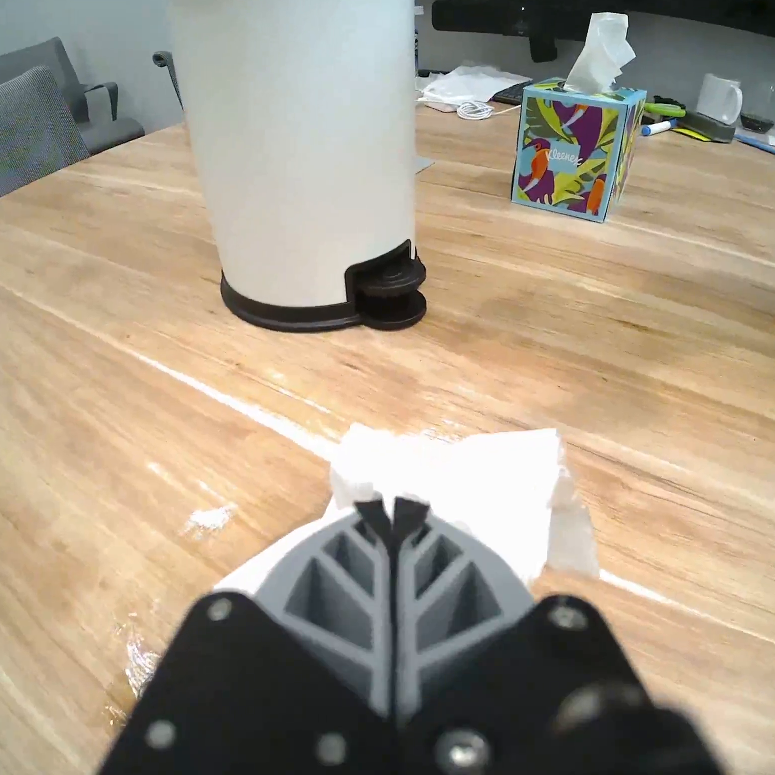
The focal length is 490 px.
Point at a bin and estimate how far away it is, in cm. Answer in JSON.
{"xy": [298, 118], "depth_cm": 28.5}
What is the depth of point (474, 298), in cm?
41.6
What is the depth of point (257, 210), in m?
0.329
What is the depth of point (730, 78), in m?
0.957
